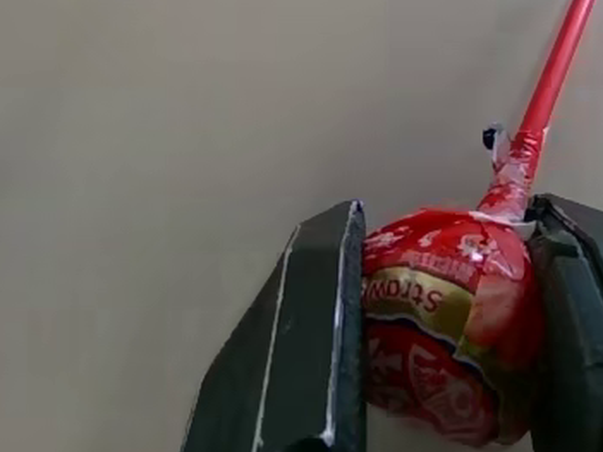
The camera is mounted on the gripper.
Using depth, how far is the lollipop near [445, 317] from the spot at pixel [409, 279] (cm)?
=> 0.6 cm.
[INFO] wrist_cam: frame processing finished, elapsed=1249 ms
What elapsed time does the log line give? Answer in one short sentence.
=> The elapsed time is 1249 ms.
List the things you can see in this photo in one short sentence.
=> I can see a red wrapped lollipop with a red stick, two dark gripper fingers, and a plain greyish-beige surface.
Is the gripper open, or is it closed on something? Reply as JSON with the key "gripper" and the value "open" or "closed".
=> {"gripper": "closed"}
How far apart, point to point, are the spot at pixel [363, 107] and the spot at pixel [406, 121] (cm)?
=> 0.9 cm.
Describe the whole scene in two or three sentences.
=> Two dark gripper fingers hold a lollipop in a shiny red wrapper with a gold band. Its red stick points up toward the top right. The background is a plain, dim greyish-beige surface.
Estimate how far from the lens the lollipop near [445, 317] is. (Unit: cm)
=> 7.6 cm.
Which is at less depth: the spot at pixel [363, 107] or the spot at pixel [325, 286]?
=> The spot at pixel [325, 286].
